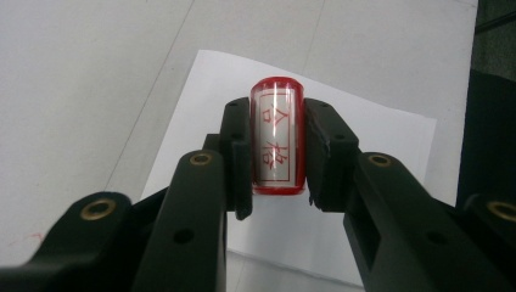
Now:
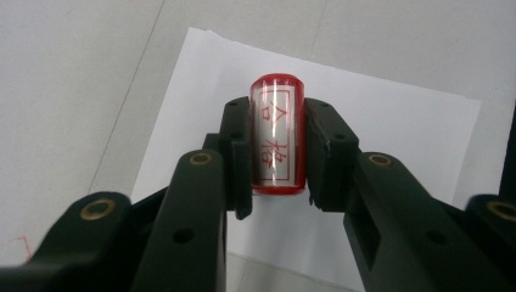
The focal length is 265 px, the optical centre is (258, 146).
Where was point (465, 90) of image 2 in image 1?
[425, 110]
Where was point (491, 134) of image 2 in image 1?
[447, 146]
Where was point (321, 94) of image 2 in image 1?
hidden
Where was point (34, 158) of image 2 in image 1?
[54, 162]
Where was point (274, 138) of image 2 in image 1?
[275, 139]
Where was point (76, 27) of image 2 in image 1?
[100, 51]
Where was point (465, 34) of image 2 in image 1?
[423, 67]
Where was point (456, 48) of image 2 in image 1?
[417, 77]
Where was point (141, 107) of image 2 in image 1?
[155, 119]
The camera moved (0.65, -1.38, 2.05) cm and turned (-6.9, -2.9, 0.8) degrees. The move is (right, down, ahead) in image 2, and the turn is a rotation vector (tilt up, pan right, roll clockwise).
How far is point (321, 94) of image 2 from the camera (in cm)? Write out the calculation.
Same point in image 1: hidden, so can't triangulate
Depth ≈ 14.0 cm
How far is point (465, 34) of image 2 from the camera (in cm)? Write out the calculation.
Same point in image 1: (423, 67)
Lens distortion: small
With the camera's turn undone = (423, 67) rotated by (6.9, 2.9, -0.8) degrees = (449, 25)
Disparity in x = 449 − 465 = -16 px
Pixels from centre = 449 − 258 = 191 px
Depth = (focal length × move right − pixels from centre × move ahead) / disparity = (265 × 0.65 − 191 × 2.05) / (-16) = (172.25 − 391.55) / (-16) = -219.3 / (-16) = 13.7 cm
